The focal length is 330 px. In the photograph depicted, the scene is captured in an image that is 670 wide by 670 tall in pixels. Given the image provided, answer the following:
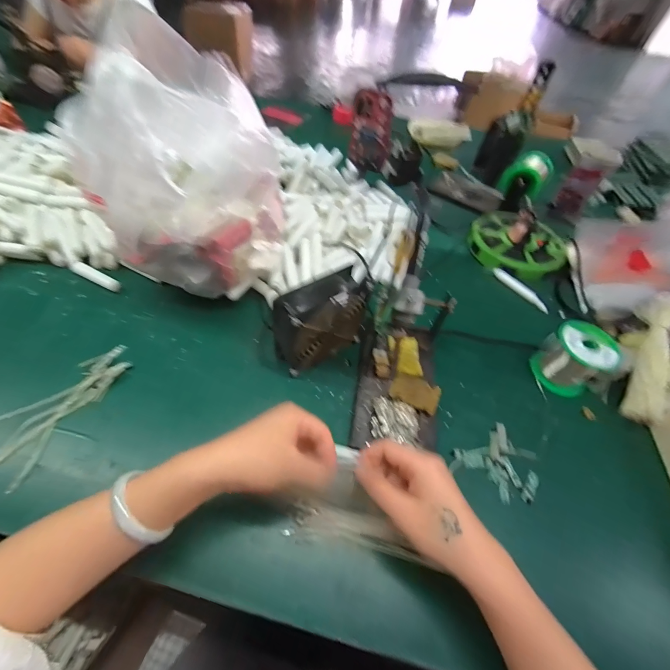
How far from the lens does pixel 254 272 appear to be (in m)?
0.47

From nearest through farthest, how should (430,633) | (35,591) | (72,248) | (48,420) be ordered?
(35,591) → (430,633) → (48,420) → (72,248)

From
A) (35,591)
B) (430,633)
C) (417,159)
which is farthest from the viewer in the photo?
(417,159)

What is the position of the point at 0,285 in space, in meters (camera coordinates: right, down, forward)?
(-0.509, -0.077, 0.462)

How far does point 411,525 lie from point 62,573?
0.904ft

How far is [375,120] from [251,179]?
0.33 metres

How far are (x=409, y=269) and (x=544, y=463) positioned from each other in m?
0.39

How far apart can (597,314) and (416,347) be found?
32.5 cm

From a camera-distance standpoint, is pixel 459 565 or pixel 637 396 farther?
pixel 637 396

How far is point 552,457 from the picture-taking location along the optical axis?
49.7 cm

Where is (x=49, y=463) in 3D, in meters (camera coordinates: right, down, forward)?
(-0.307, 0.136, 0.336)

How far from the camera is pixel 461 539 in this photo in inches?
10.28

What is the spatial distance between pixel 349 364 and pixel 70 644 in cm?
86.6

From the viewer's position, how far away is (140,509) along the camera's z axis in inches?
9.81

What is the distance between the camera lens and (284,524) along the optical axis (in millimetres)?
328

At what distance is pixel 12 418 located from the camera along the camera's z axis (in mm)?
353

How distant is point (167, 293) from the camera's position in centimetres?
49.5

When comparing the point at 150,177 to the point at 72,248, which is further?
the point at 72,248

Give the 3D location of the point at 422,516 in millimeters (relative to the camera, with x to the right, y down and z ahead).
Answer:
(68, 144, 270)

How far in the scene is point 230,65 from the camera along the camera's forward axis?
42.7 cm

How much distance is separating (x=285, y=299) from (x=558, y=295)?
488mm

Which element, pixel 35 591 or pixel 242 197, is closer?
pixel 35 591

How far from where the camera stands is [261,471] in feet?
0.86
